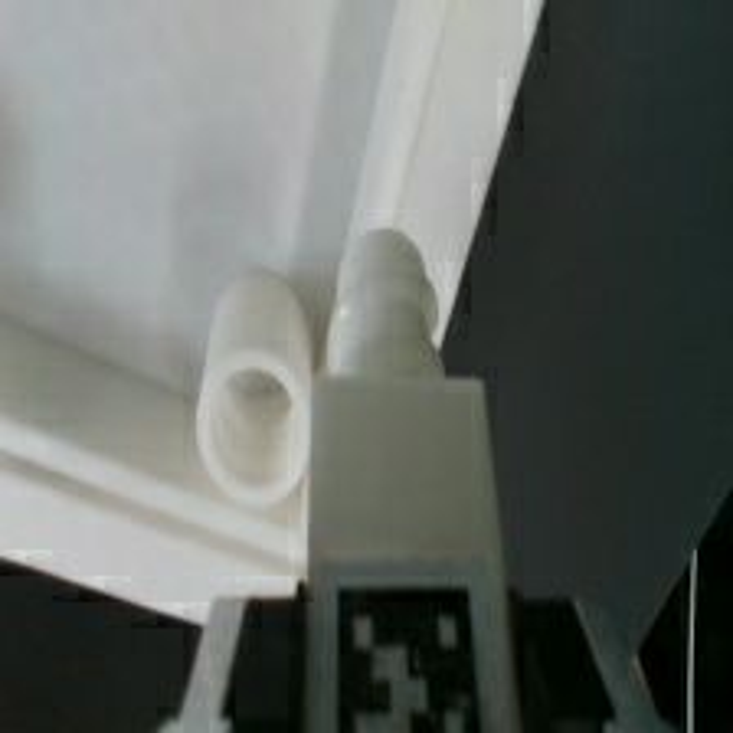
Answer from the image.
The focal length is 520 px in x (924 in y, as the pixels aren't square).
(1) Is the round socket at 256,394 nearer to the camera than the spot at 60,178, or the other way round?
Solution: Should be the spot at 60,178.
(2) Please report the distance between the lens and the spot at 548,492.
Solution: 0.216 m or so.
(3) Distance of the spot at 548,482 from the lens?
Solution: It's roughly 0.214 m from the lens.
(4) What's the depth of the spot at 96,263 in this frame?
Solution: That's 0.166 m.
